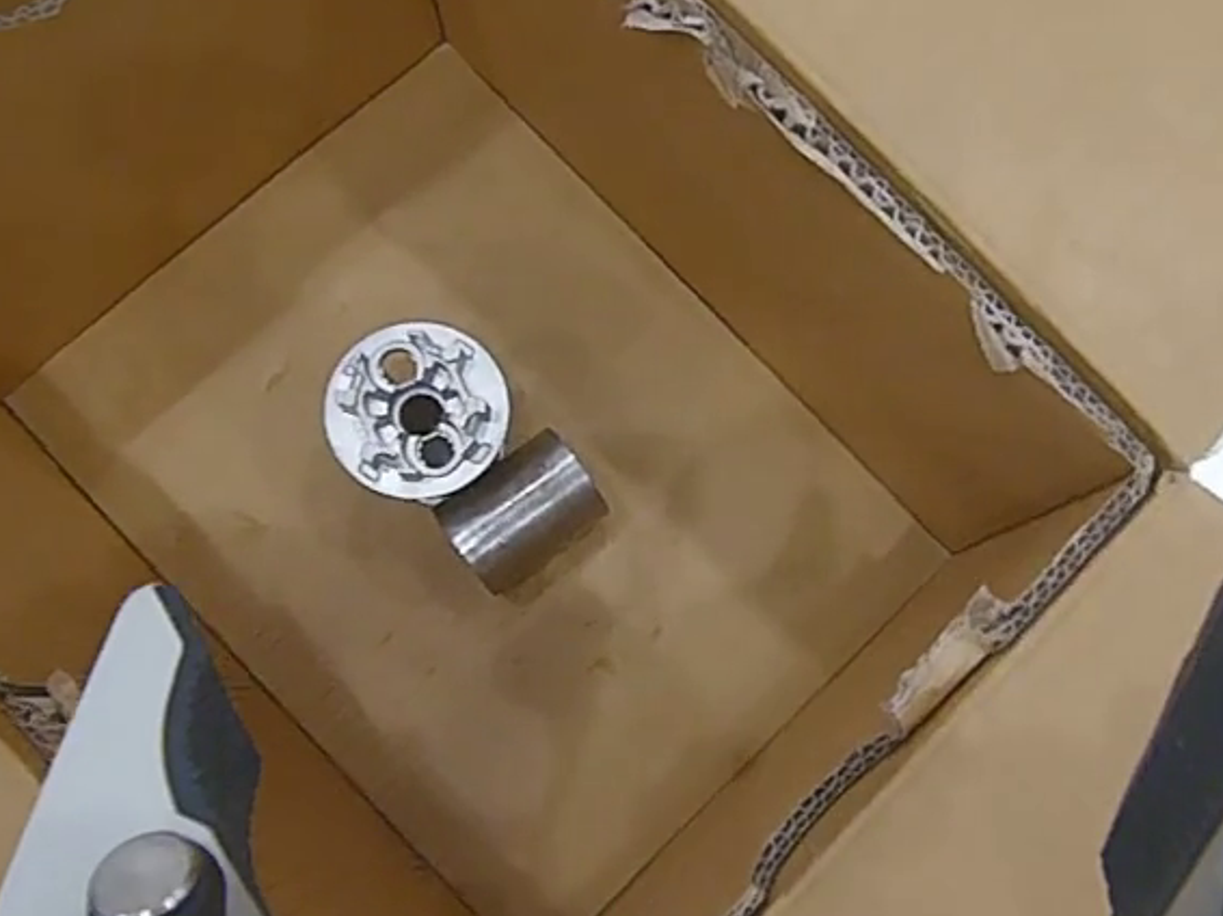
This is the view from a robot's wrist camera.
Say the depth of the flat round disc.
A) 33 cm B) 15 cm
A
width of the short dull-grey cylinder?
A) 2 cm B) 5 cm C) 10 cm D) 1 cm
B
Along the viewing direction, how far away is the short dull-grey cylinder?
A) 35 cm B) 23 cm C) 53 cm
A
